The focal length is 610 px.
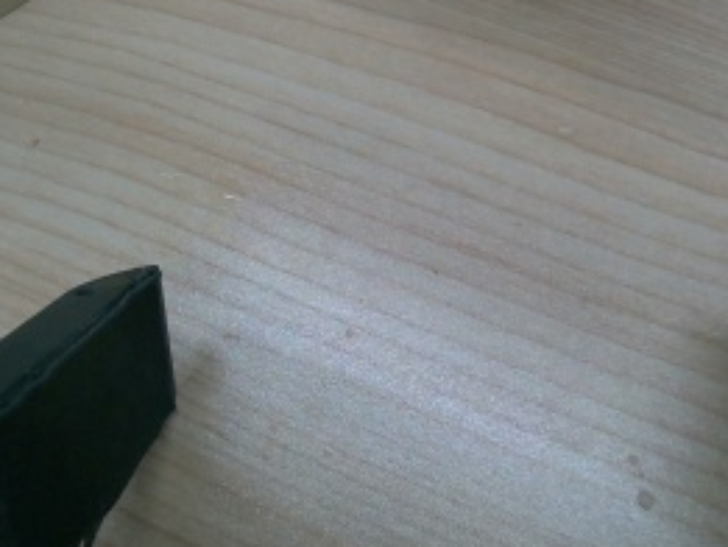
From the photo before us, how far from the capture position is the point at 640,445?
0.09 m

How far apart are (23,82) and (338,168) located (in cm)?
7.1

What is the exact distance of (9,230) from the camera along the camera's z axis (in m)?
0.12

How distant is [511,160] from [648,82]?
0.117 feet

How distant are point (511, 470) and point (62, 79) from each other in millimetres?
118

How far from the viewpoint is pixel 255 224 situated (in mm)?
113

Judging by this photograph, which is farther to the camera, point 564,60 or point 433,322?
point 564,60

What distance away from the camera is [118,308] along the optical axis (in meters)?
0.07

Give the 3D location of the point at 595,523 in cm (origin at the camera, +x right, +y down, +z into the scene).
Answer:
(3.5, 3.7, 9.0)

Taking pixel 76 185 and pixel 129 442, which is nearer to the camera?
pixel 129 442

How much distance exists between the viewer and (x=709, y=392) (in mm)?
95

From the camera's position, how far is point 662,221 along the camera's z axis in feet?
0.35

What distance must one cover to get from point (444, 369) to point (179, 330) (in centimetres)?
4.6

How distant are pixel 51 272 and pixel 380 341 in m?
0.06

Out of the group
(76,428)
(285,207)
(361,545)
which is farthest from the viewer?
(285,207)

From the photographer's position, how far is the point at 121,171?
4.74 inches

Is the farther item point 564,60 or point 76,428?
point 564,60

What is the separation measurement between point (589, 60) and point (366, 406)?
85mm

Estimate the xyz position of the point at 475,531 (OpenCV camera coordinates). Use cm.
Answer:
(1.7, 3.8, 9.1)

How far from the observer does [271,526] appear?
0.09 meters

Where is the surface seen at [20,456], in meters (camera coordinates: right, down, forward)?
(-0.031, 0.017, 0.059)

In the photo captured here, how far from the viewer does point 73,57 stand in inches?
5.25

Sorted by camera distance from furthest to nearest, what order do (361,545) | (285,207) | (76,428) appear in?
(285,207)
(361,545)
(76,428)
